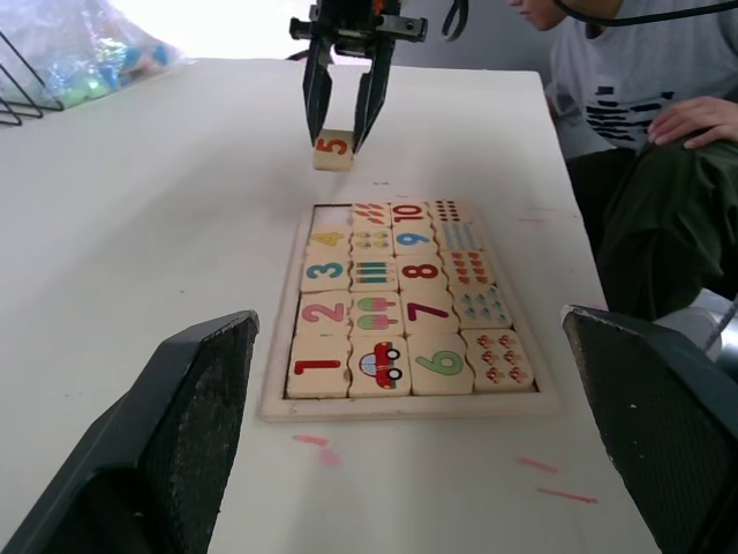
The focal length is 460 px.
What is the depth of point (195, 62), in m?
0.769
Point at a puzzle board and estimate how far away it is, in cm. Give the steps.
Location: (400, 323)
Endpoints: (278, 313), (518, 306)
Span in pixels = √((518 - 278)² + (313 - 306)²) = 240 px
Physical span ≈ 13.1 cm
Distance from the camera = focal length × physical span / span in pixels = 460 × 13.1 / 240 = 25.1 cm
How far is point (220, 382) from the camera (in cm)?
7.9
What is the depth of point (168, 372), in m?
0.067
